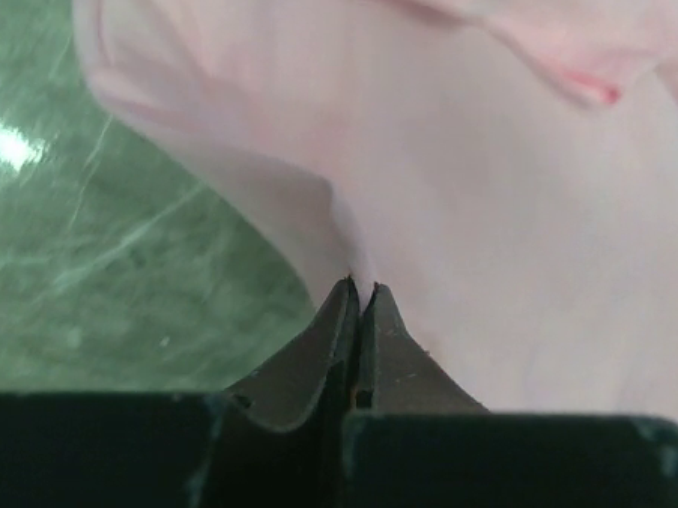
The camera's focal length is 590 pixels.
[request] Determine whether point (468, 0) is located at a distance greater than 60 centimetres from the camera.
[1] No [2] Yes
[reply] 1
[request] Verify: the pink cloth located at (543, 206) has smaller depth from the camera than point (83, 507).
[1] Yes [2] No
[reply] 2
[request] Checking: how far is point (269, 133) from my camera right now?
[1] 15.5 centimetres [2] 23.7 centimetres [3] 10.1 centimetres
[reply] 2
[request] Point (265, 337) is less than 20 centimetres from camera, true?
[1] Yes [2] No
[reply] 2
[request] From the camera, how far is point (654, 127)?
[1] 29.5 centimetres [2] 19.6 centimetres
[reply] 1
